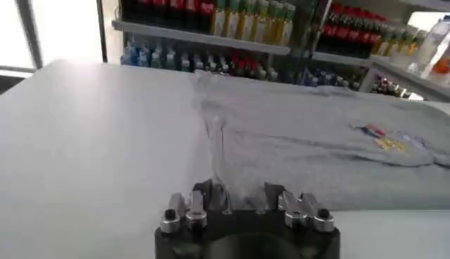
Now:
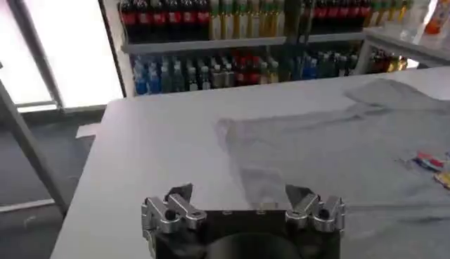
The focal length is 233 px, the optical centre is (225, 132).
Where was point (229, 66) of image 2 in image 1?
[226, 67]
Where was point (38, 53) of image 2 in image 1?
[26, 14]
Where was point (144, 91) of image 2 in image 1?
hidden
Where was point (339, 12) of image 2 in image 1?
[349, 34]
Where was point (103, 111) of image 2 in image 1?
hidden
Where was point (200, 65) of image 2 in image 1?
[196, 60]
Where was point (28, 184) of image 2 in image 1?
out of view
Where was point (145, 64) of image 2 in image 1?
[137, 47]
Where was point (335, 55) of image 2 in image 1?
[338, 78]
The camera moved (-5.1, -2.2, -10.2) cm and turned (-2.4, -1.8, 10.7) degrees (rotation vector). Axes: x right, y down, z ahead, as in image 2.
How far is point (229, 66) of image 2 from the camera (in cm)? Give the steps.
In image 1: (226, 67)
Lens distortion: small
Corrected for the turn = (226, 67) rotated by (2.4, 1.8, -10.7) degrees = (220, 57)
Shift in x = 220 - 229 = -9 px, too small to triangulate
Depth ≈ 133.7 cm
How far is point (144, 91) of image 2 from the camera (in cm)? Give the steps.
In image 1: hidden, so can't triangulate
Depth ≈ 129.0 cm
